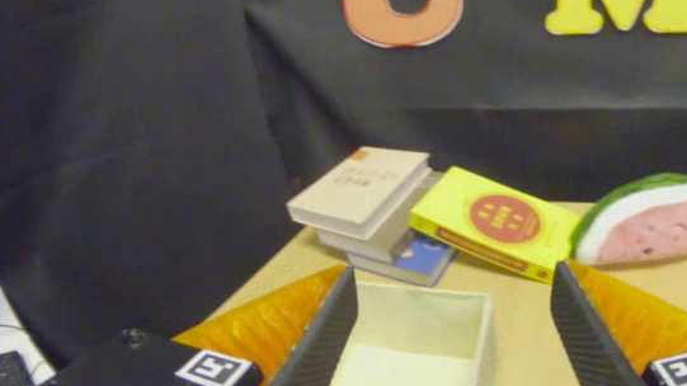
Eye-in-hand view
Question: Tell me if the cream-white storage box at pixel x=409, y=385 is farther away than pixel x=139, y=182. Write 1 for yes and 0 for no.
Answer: 0

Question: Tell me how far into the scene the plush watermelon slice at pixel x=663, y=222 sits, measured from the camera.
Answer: Around 488 mm

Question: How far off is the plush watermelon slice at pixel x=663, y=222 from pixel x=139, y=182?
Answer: Around 1037 mm

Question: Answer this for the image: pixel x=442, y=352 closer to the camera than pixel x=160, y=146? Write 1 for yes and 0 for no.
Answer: 1

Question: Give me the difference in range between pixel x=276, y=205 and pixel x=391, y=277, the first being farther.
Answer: Around 476 mm

